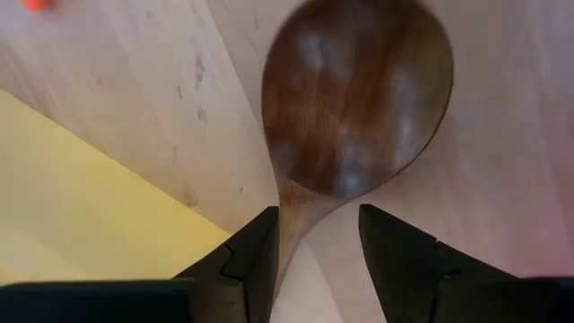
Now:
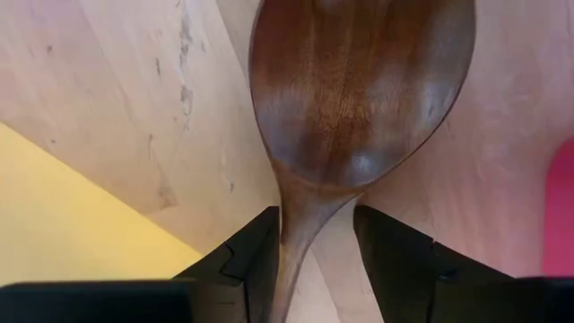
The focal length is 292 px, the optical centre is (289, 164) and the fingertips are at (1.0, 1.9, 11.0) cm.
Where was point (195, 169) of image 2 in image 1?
[211, 174]
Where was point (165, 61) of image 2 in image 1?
[185, 88]
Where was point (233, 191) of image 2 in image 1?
[242, 193]
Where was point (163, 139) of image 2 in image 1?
[185, 150]
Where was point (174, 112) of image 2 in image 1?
[193, 128]
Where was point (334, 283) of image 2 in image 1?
[333, 279]
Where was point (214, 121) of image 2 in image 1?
[225, 136]
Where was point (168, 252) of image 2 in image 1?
[197, 237]
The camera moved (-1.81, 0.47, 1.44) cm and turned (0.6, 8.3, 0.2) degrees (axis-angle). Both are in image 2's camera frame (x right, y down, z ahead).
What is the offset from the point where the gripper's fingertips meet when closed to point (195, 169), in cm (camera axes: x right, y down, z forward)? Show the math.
Match in image 1: (211, 174)
Lens distortion: small
Corrected for the turn = (211, 174) rotated by (-0.6, -8.3, -0.2) degrees = (164, 178)
Parallax in x = 164 − 195 = -31 px
Pixels from centre = 164 − 289 = -125 px
Depth = (focal length × move right − pixels from centre × move ahead) ÷ parallax = (292 × (-1.81) − (-125) × 1.44) ÷ (-31) = (-528.52 − (-180)) ÷ (-31) = -348.52 ÷ (-31) = 11.2 cm
Right of the camera = (x − centre x) × depth ÷ focal length = (195 − 289) × 11.2 ÷ 292 = -3.6 cm
Down from the camera = (y − centre y) × depth ÷ focal length = (169 − 164) × 11.2 ÷ 292 = 0.2 cm
From the fingertips = (right, down, depth) − fingertips = (-3.6, 0.2, 11.2) − (1.0, 1.9, 11.0) = (-4.6, -1.7, 0.2) cm
Would the fingertips close on that exact spot? maybe
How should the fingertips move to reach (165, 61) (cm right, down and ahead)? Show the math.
Match in image 1: (185, 88)
Lens distortion: small
Corrected for the turn = (185, 88) rotated by (-0.6, -8.3, -0.2) degrees = (134, 87)
Parallax in x = 134 − 165 = -31 px
Pixels from centre = 134 − 289 = -155 px
Depth = (focal length × move right − pixels from centre × move ahead) ÷ parallax = (292 × (-1.81) − (-155) × 1.44) ÷ (-31) = (-528.52 − (-223.2)) ÷ (-31) = -305.32 ÷ (-31) = 9.8 cm
Right of the camera = (x − centre x) × depth ÷ focal length = (165 − 289) × 9.8 ÷ 292 = -4.2 cm
Down from the camera = (y − centre y) × depth ÷ focal length = (61 − 164) × 9.8 ÷ 292 = -3.5 cm
From the fingertips = (right, down, depth) − fingertips = (-4.2, -3.5, 9.8) − (1.0, 1.9, 11.0) = (-5.2, -5.4, -1.2) cm
Would the fingertips close on that exact spot? no
